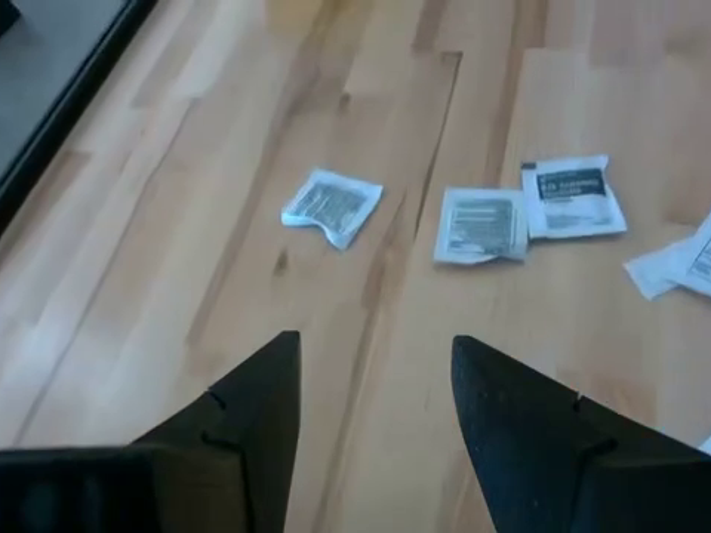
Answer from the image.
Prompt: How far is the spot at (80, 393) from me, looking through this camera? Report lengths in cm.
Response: 30.5

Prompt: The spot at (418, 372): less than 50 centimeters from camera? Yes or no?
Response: yes

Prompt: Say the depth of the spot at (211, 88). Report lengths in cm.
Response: 42.9

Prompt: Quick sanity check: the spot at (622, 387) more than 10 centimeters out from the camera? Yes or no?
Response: yes

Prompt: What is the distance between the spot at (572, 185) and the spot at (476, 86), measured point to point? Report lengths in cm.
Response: 11.0

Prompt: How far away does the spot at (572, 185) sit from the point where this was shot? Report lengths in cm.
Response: 28.7

